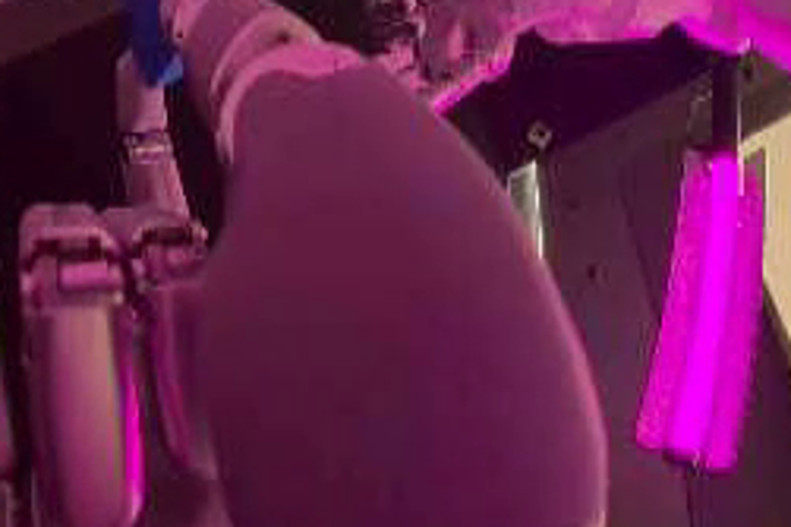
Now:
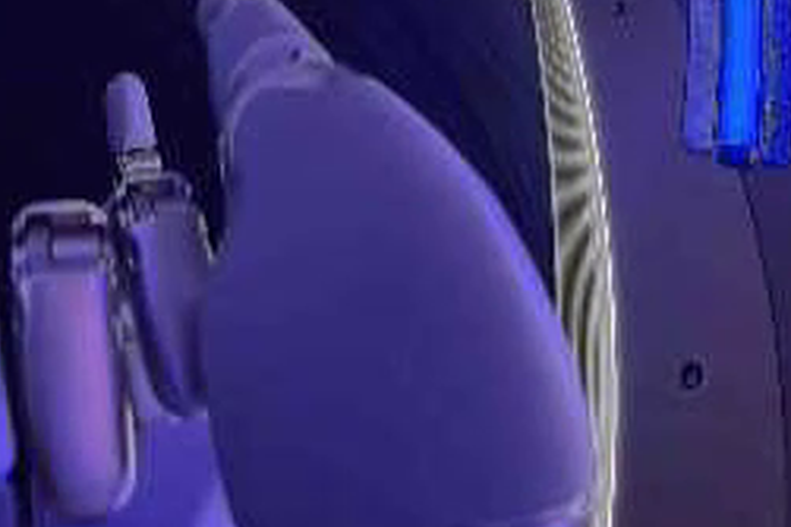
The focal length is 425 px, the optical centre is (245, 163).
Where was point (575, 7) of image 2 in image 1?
[549, 261]
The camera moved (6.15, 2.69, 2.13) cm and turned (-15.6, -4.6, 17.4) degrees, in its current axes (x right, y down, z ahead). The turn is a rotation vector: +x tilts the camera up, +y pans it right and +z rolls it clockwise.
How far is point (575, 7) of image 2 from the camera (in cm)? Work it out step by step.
Match in image 1: (549, 261)
Lens distortion: too large to triangulate
Depth by eye ≈ 155.2 cm
